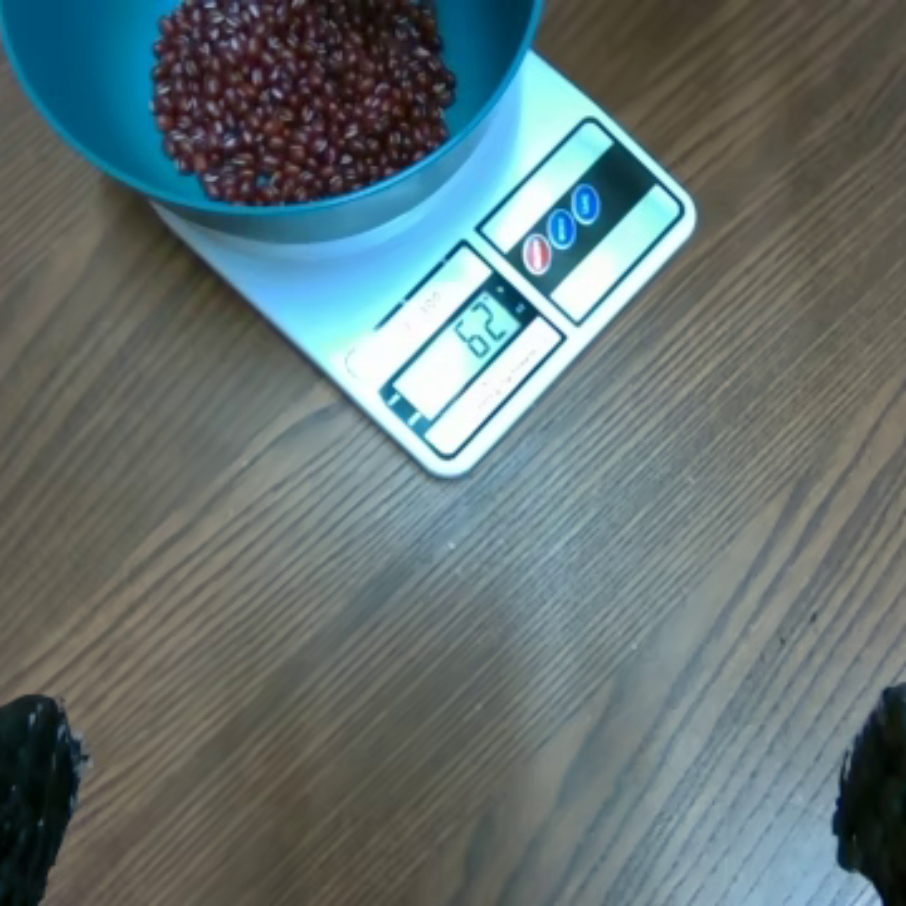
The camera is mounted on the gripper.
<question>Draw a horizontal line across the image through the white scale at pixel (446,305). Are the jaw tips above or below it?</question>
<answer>below</answer>
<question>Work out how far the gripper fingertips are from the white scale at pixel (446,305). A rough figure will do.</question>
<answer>9in</answer>
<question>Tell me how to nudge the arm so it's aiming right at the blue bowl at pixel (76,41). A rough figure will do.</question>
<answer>5in to the left, then 3in up</answer>
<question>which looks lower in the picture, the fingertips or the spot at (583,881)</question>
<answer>the spot at (583,881)</answer>
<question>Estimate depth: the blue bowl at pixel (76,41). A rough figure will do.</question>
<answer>11in</answer>
